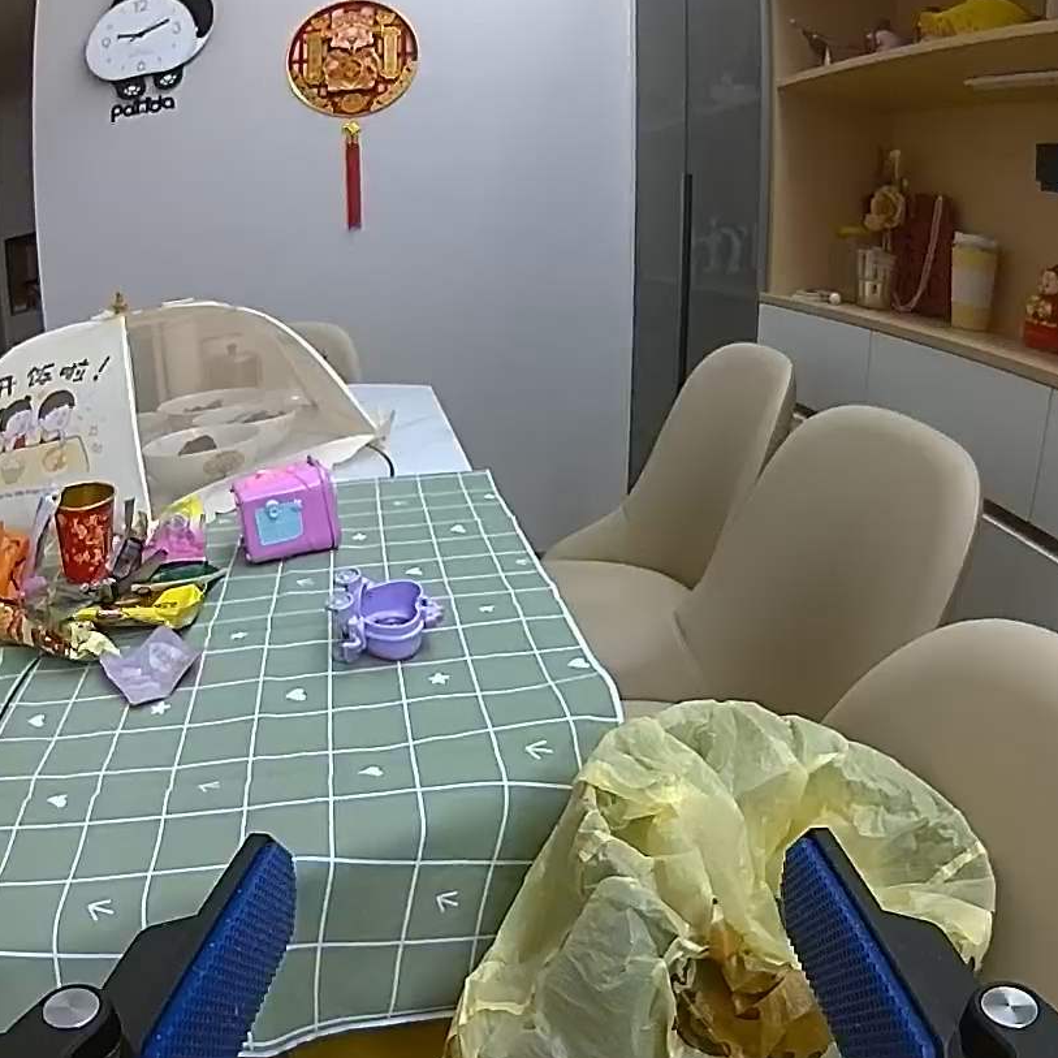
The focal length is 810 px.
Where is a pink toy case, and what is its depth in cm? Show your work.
Position in the image: (286, 508)
Edges: (241, 519), (335, 501)
Apparent span = √((335 - 241)² + (519 - 501)²) = 96 px
Actual span ≈ 8.9 cm
Distance from the camera = focal length × actual span / apparent span = 810 × 8.9 / 96 = 75.1 cm
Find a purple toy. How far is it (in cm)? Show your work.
Position in the image: (380, 618)
Edges: (332, 615), (440, 615)
Apparent span = 440 - 332 = 108 px
Actual span ≈ 7.8 cm
Distance from the camera = focal length × actual span / apparent span = 810 × 7.8 / 108 = 58.5 cm
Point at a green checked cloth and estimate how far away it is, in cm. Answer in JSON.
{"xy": [33, 819], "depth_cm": 40.4}
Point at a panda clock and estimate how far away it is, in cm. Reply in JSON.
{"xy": [156, 25], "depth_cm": 158.1}
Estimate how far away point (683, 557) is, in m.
1.423
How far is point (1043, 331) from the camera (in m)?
1.003
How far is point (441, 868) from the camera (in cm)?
43.1
